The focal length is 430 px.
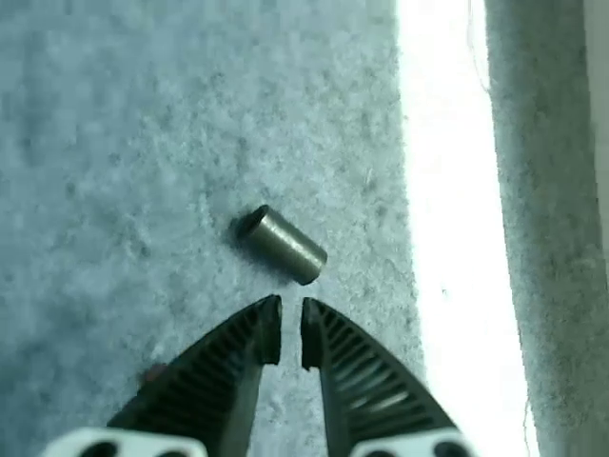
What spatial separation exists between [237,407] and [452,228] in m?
0.183

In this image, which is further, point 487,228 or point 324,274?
point 487,228

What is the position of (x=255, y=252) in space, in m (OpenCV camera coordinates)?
(-0.025, 0.010, 0.176)

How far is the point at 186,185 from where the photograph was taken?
0.162 meters

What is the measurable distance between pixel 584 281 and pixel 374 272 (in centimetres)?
19.5

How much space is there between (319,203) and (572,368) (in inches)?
9.16

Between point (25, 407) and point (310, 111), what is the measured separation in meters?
0.151

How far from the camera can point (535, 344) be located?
27.7 cm

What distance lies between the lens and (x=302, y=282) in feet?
0.583

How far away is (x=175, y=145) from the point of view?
0.160 m

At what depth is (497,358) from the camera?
0.840 ft

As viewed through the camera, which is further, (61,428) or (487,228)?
(487,228)

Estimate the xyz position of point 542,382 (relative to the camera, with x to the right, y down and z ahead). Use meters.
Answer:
(0.147, 0.099, 0.279)

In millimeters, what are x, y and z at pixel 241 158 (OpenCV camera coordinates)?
(-30, -29, 173)

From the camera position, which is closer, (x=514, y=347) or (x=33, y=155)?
(x=33, y=155)

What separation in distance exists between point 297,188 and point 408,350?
0.337ft

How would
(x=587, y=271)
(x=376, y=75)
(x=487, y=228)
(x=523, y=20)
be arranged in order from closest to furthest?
(x=376, y=75)
(x=487, y=228)
(x=523, y=20)
(x=587, y=271)

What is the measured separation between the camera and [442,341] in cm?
23.3

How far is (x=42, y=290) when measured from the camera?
0.138 m

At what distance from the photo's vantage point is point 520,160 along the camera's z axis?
0.275 meters

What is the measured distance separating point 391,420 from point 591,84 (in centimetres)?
33.2

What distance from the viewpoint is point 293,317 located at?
7.28 inches

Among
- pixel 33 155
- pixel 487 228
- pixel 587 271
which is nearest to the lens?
pixel 33 155
